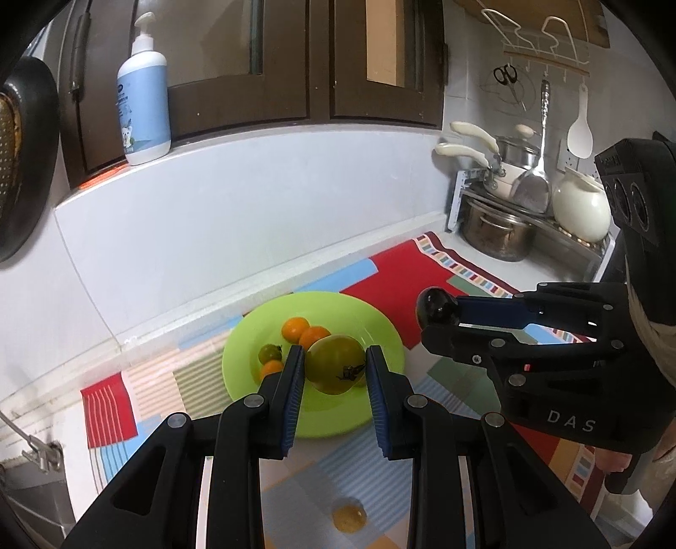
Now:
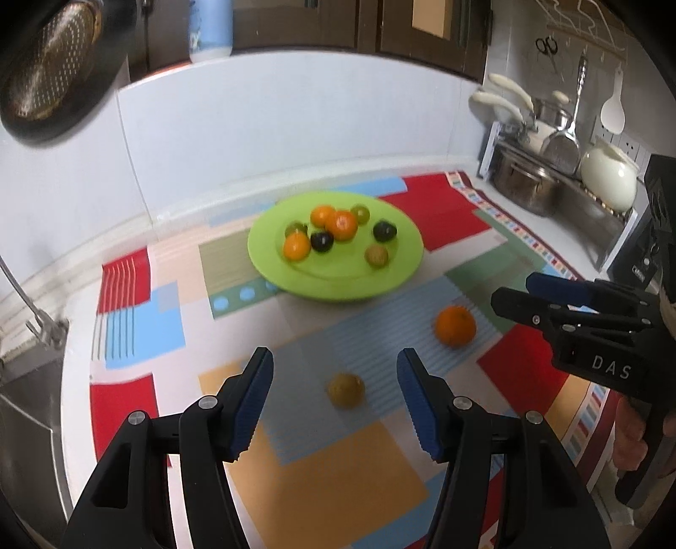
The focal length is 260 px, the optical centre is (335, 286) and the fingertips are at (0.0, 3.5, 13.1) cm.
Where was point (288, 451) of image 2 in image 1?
out of view
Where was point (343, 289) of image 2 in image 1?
[327, 421]
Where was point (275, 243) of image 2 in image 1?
[250, 364]
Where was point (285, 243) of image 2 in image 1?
[261, 369]
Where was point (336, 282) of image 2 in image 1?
[319, 413]
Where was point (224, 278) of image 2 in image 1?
[204, 404]
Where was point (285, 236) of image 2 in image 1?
[259, 361]
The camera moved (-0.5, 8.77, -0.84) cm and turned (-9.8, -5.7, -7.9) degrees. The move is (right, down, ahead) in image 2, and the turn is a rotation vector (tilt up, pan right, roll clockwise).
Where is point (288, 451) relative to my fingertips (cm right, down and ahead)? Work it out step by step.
Match in image 1: out of view, so can't triangulate
Estimated depth ~ 16.5 cm
Right of the camera ~ -3.5 cm
Down from the camera ~ 12.4 cm
From the fingertips = (right, down, depth) - fingertips = (-3.5, 12.4, 16.5) - (0.0, 3.5, 13.1) = (-3.5, 8.9, 3.4) cm
If I closed now, would that point be between the fingertips? no
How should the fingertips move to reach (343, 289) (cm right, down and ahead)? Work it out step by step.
Match in image 1: (327, 421)
Lens distortion: too large to triangulate
Estimated depth ~ 26.0 cm
Right of the camera = (x - centre x) * depth / focal length = (343 - 335) * 26.0 / 260 = 0.8 cm
Down from the camera = (y - centre y) * depth / focal length = (289 - 286) * 26.0 / 260 = 0.3 cm
From the fingertips = (right, down, depth) - fingertips = (0.8, 0.3, 26.0) - (0.0, 3.5, 13.1) = (0.8, -3.2, 12.9) cm
If I closed now, would that point be between the fingertips? no
